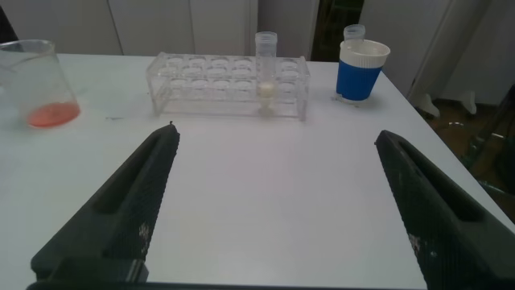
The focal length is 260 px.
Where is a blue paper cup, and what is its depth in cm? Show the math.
Pixel: (362, 64)
Endpoints: (360, 101), (366, 40)
Apparent size = √((366 − 360)² + (101 − 40)²) = 61 px
Actual size ≈ 9.9 cm
Depth = focal length × actual size / apparent size = 260 × 9.9 / 61 = 42.2 cm
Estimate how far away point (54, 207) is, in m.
0.28
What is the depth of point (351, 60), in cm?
40.8
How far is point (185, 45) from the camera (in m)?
1.36
